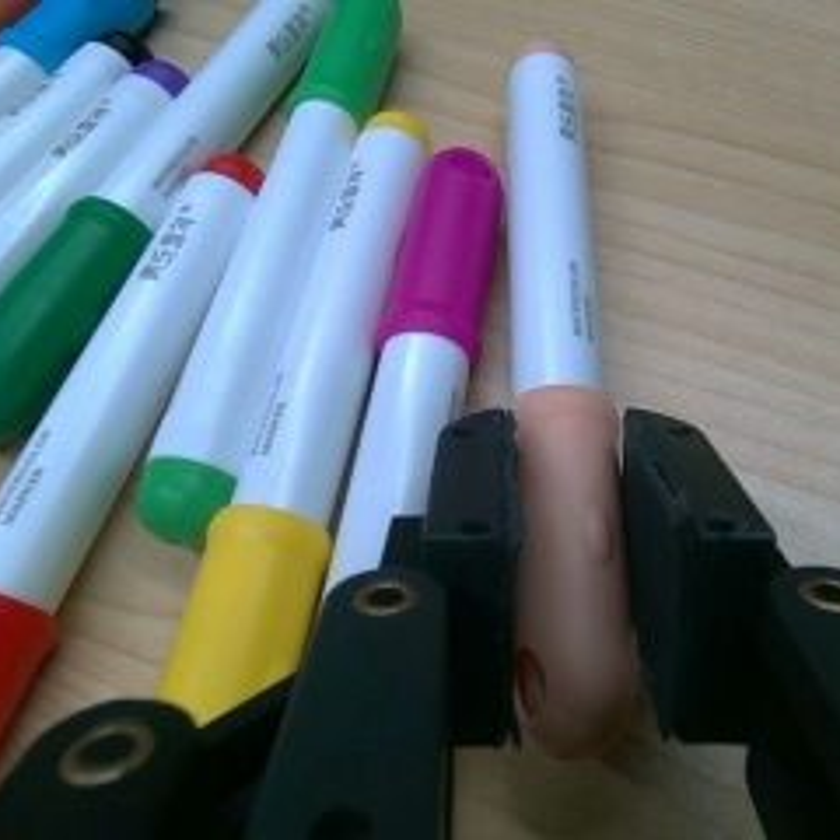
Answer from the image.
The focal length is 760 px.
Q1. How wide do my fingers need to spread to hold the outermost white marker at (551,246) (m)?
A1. 0.012 m wide.

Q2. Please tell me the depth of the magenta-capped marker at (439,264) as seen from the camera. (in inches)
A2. The camera is 5.2 in from the magenta-capped marker at (439,264).

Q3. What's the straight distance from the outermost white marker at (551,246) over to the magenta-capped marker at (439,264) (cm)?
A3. Around 2.6 cm.

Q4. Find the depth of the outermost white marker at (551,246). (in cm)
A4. 11.6 cm, roughly.

